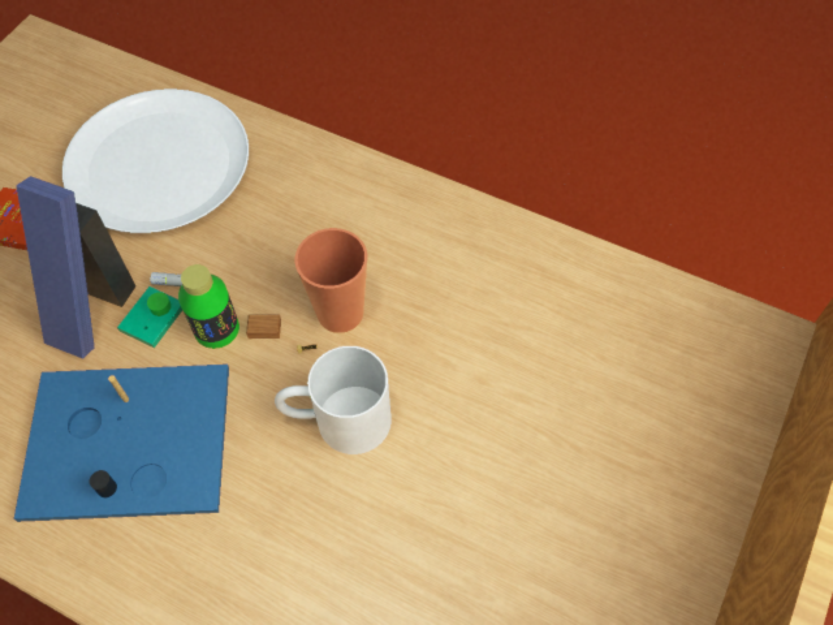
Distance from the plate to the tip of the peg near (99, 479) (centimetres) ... 2.5
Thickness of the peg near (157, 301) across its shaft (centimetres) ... 2.4
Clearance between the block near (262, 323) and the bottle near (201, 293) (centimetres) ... 1.1
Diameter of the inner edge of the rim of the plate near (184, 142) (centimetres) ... 22.6
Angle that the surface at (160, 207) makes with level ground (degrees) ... 0
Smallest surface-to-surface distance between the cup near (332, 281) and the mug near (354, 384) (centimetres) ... 6.0
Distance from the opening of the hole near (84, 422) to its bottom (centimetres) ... 0.7
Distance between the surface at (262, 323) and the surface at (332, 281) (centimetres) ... 9.1
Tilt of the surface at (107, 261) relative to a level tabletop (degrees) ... 90
